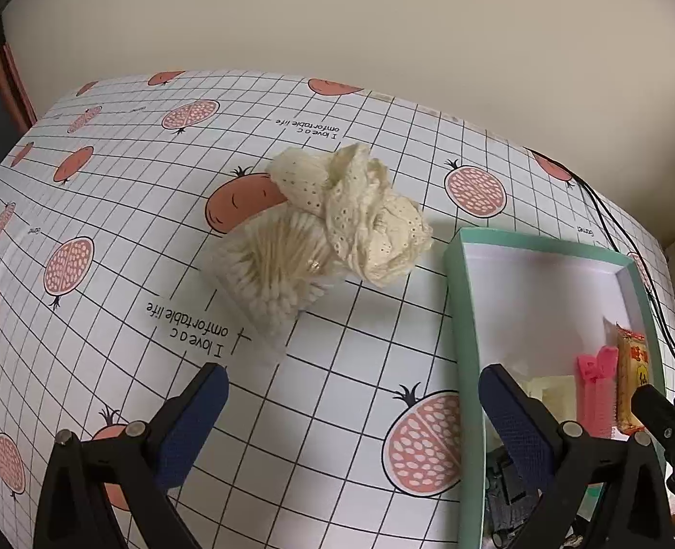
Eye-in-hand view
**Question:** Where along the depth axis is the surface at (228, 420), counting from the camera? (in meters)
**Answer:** 0.150

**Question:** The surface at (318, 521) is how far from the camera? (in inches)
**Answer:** 4.9

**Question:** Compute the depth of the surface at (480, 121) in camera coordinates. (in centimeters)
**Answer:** 32.9

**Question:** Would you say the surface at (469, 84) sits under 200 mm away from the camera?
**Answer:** no

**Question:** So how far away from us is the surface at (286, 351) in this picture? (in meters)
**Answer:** 0.172

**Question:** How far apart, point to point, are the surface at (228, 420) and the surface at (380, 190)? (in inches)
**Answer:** 6.5

